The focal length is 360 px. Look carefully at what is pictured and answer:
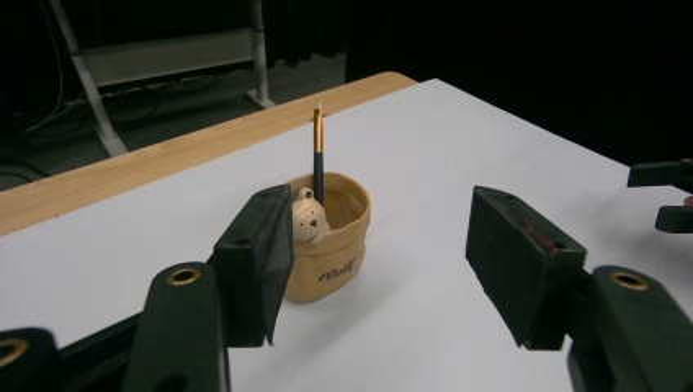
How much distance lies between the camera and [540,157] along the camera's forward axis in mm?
487

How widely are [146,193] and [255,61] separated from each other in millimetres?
1515

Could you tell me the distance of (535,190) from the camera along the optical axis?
0.432m

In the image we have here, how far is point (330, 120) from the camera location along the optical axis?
0.508 m

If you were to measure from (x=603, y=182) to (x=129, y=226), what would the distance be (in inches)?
21.79

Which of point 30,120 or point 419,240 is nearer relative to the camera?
point 419,240

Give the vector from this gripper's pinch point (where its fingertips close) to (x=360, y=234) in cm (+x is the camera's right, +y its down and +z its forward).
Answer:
(0.1, 2.1, 15.6)

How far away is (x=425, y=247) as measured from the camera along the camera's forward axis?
1.141 ft

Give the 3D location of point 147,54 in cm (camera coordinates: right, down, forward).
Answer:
(-80.7, -57.5, 142.7)

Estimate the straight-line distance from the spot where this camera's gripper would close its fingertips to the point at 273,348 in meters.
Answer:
0.190

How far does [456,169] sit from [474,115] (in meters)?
0.159

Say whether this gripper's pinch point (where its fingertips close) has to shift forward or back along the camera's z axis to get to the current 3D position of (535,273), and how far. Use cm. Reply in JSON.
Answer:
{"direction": "back", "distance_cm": 4.1}

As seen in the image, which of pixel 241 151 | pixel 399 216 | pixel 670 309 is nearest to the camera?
pixel 670 309

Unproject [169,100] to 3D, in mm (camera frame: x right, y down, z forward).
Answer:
(-934, -505, 1855)

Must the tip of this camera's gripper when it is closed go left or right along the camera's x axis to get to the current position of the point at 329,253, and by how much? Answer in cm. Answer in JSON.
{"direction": "left", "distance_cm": 2.2}

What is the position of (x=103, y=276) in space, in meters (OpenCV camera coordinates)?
(-0.200, 0.066, 0.290)

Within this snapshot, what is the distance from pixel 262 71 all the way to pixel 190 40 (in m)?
0.358

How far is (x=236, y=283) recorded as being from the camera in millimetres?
72

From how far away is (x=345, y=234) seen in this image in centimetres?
25.5

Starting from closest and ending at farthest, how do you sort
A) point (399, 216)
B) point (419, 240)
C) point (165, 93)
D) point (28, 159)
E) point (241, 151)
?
point (419, 240) < point (399, 216) < point (241, 151) < point (28, 159) < point (165, 93)

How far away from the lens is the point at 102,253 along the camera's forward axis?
1.007 ft

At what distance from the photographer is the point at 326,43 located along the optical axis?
2389 mm

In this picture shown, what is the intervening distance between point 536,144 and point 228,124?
449mm

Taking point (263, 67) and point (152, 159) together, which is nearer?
point (152, 159)

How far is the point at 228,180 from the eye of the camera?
392 mm

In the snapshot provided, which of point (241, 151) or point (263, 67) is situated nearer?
point (241, 151)

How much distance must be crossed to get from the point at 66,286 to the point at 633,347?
1.163 feet
